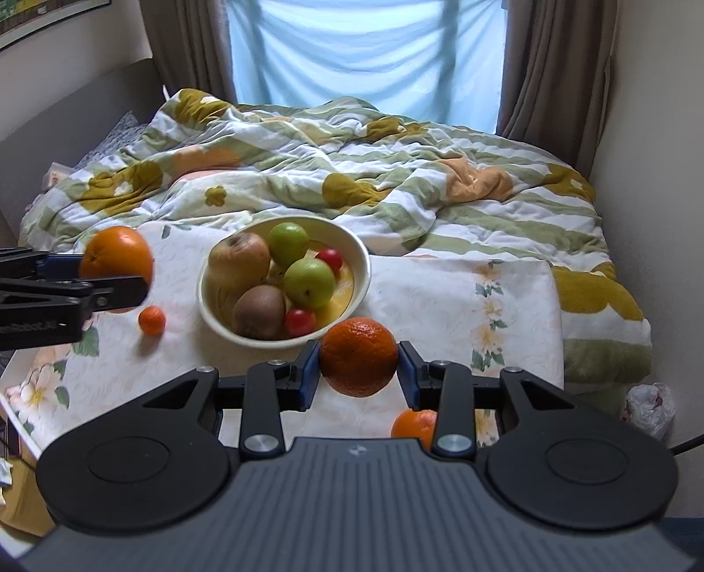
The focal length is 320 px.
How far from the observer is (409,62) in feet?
4.018

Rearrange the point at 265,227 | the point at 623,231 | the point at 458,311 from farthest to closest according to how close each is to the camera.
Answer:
the point at 623,231, the point at 265,227, the point at 458,311

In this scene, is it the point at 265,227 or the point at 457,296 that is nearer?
the point at 457,296

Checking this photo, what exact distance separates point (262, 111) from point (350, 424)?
1.320 metres

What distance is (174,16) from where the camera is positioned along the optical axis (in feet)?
3.358

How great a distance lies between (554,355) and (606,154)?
3.503ft

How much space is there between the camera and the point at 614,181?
83.9 centimetres

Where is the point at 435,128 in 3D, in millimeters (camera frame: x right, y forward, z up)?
(279, 1064, 501)

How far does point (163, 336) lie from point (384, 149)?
887 millimetres

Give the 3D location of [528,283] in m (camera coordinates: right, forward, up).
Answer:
(0.211, 0.364, -0.016)

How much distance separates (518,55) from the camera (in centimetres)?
95.1

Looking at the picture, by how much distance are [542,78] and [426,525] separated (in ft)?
4.544

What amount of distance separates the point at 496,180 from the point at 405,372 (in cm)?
84.9

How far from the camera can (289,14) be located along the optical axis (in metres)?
1.158

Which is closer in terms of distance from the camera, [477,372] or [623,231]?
[477,372]

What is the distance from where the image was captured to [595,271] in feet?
1.718

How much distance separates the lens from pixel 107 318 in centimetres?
34.3

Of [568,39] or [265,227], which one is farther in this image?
[568,39]

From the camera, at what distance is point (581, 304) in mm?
458

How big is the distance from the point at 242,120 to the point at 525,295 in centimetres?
104.4

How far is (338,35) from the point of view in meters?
1.203

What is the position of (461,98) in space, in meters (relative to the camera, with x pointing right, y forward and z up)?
(0.472, 1.280, 0.774)

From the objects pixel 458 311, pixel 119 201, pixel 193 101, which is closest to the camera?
pixel 458 311
